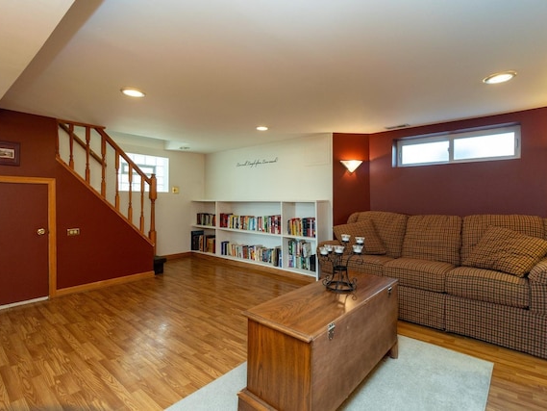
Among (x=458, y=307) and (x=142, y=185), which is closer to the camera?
(x=458, y=307)

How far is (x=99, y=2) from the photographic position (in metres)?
1.43

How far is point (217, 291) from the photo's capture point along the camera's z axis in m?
3.87

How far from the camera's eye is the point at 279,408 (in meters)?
1.49

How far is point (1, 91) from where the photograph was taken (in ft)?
7.29

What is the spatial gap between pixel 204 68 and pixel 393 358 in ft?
8.60

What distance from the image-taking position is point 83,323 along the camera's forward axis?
288 centimetres

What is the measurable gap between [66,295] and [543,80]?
539 cm

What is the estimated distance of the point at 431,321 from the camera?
276 centimetres

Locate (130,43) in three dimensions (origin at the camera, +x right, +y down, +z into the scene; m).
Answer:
(-0.88, -0.99, 1.82)

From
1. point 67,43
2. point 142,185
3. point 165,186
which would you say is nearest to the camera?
point 67,43

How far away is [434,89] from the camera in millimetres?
2575

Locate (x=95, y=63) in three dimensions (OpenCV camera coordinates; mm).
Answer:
(-1258, -1007, 2097)

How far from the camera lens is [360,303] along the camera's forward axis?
1763 millimetres

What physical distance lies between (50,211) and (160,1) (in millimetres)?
3276

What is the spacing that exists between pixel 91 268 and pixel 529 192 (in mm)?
5384

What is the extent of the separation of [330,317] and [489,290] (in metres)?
1.72

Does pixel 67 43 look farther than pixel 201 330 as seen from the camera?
No

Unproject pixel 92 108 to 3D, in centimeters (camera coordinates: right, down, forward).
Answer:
(-195, -105, 320)

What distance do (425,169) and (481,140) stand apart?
0.69 meters

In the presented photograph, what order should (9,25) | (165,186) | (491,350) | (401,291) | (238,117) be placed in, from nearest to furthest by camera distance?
1. (9,25)
2. (491,350)
3. (401,291)
4. (238,117)
5. (165,186)

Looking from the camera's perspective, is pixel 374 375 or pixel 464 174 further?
pixel 464 174

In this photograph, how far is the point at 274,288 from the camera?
400 cm
